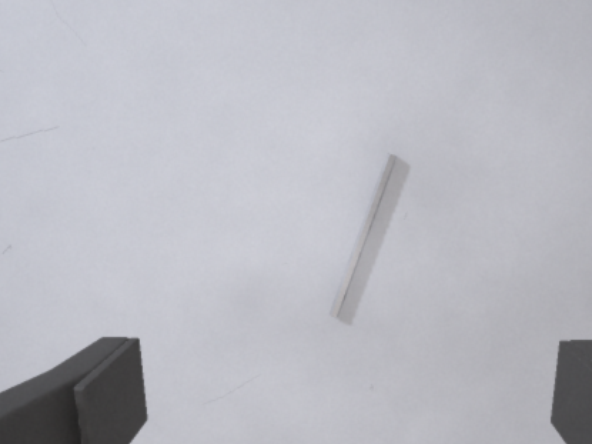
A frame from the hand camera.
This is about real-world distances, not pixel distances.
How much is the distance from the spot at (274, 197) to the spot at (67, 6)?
114 mm
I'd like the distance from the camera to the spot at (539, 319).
228 mm
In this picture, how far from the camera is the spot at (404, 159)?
219 mm
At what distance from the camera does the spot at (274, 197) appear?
229 mm
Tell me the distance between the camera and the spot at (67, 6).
221 mm
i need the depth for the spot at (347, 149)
221 mm
